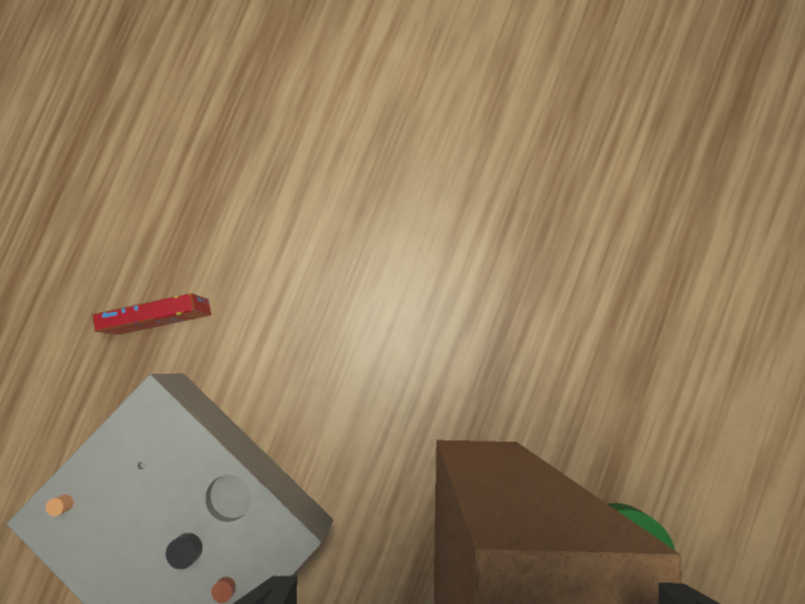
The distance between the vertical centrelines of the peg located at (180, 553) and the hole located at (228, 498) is 3.2 centimeters.
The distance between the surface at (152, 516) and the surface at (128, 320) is 10.6 centimeters.
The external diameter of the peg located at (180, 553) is 1.5 centimeters.
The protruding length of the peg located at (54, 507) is 1.0 centimeters.
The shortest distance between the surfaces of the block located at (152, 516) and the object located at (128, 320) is 3.1 centimeters.
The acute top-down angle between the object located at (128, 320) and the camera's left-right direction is 12 deg.
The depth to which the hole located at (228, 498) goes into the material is 0.9 centimeters.
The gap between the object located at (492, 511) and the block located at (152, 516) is 5.9 centimeters.
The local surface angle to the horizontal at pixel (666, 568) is 0 deg.
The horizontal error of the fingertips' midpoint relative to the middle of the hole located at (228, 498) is 10.8 centimeters.
